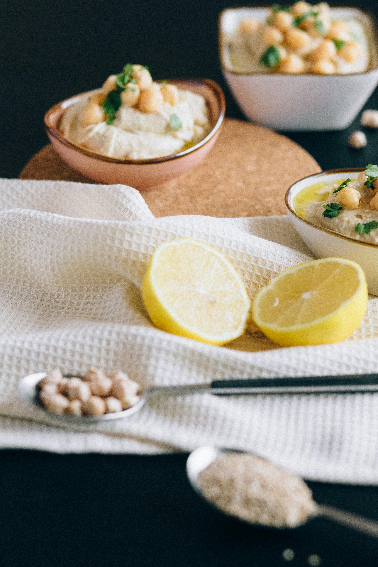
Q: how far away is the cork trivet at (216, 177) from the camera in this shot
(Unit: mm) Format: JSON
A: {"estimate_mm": 602}
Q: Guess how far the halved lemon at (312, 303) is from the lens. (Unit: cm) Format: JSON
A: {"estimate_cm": 44.0}
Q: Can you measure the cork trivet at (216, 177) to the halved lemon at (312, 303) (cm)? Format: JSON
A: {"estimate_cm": 18.6}
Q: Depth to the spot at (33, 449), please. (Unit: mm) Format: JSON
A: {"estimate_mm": 412}
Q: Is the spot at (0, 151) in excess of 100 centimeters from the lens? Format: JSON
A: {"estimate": false}
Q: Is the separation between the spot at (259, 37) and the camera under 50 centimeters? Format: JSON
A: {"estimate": false}
